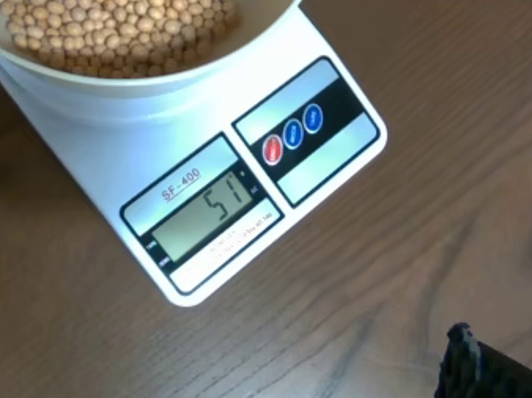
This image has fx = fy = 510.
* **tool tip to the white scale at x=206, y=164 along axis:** 168 mm
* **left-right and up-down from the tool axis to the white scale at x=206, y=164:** right 2 mm, down 33 mm
